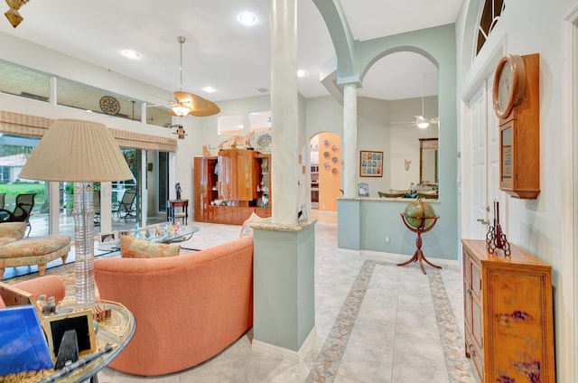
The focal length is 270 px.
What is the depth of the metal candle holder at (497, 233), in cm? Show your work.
Edge pixels: (495, 200), (509, 256)
Actual span ≈ 34.0 cm
Span in the image = √((509 − 495)² + (256 − 200)²) = 58 px
Depth = focal length × actual span / span in the image = 270 × 34.0 / 58 = 158.3 cm
